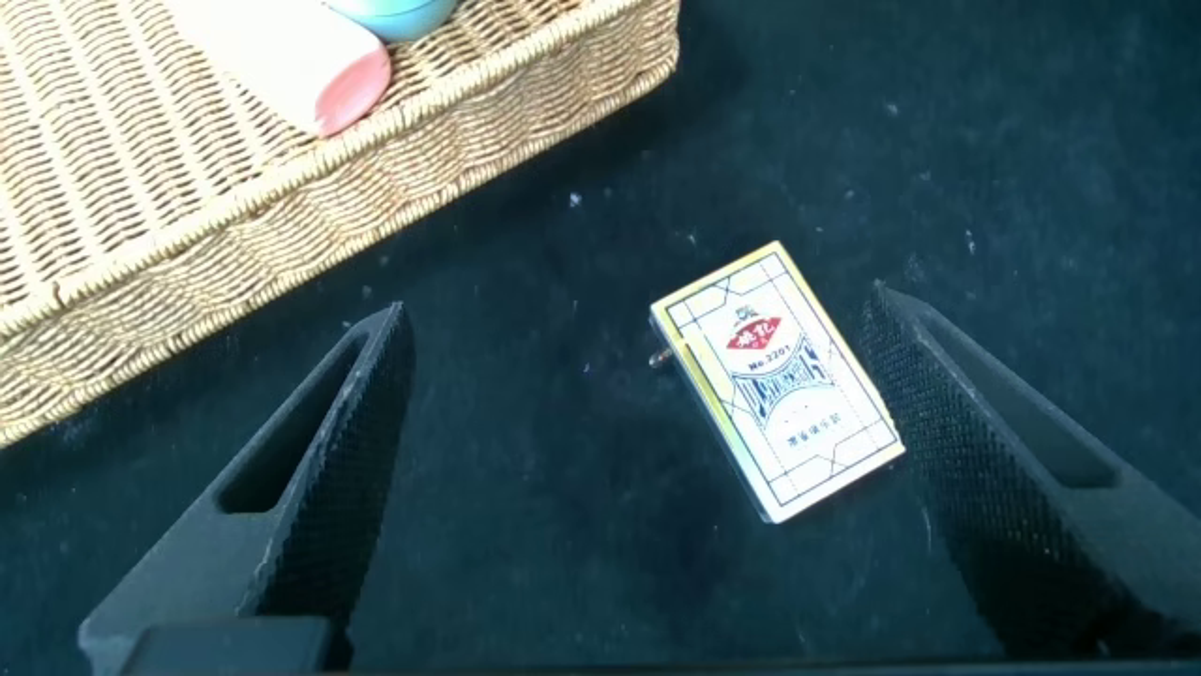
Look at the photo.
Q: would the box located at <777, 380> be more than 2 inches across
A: yep
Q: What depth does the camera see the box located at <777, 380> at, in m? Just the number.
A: 0.237
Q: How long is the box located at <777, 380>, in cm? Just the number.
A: 9.7
